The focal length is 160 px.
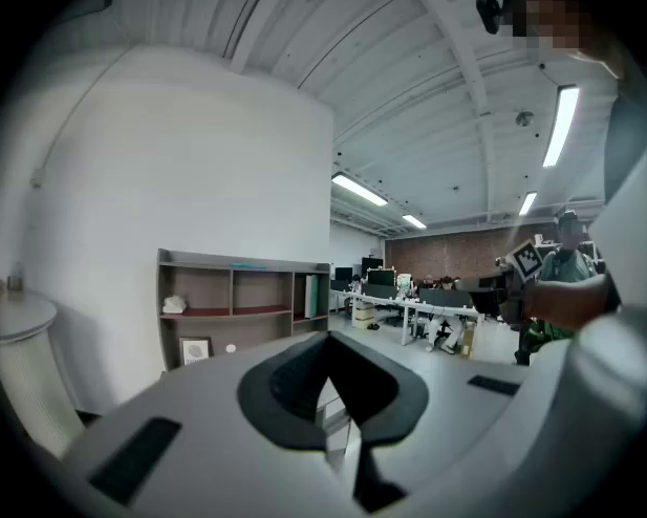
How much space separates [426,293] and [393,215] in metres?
2.65

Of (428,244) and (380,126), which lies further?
(428,244)

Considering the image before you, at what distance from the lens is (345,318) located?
398.1cm

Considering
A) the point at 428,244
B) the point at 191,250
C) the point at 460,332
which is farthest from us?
the point at 428,244

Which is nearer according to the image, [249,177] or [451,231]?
[249,177]

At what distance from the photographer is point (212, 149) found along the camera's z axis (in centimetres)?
65.3

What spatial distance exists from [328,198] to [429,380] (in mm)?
2282

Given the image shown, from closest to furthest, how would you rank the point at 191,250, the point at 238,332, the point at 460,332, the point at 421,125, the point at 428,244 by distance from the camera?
1. the point at 191,250
2. the point at 238,332
3. the point at 421,125
4. the point at 460,332
5. the point at 428,244

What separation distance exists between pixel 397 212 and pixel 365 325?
2802mm

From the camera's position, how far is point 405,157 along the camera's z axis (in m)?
1.90

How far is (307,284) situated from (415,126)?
2.07 meters

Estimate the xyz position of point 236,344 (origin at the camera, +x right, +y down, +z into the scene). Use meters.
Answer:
(-0.473, 0.466, 0.739)

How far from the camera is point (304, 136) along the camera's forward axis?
102.9 centimetres

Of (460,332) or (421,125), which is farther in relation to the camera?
(460,332)

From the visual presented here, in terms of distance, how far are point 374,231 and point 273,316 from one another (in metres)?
4.94

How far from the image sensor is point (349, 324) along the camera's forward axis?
3518 millimetres

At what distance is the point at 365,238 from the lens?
211.94 inches

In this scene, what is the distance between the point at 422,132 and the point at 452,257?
4354 millimetres

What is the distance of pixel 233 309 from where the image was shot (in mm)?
712

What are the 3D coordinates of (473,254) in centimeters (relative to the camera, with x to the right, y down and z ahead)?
(458.8, -12.5, 372.4)

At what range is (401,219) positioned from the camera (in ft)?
14.45

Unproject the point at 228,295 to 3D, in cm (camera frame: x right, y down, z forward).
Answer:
(-49.1, 18.7, 73.4)

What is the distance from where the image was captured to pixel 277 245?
2.956 feet
